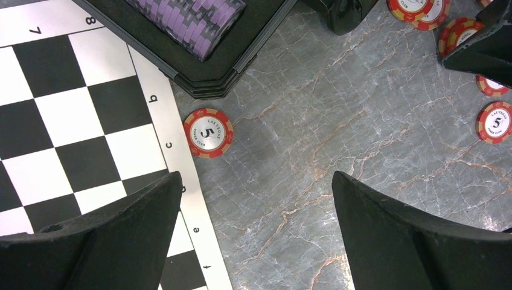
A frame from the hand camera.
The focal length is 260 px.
The off-center distance of the red-white chip at pixel [495, 90] from the gripper centerline is 21.8 cm right.
Measured along the approach axis, the fingertips are short of the red-white chip at pixel [495, 90] by 10.8 cm.
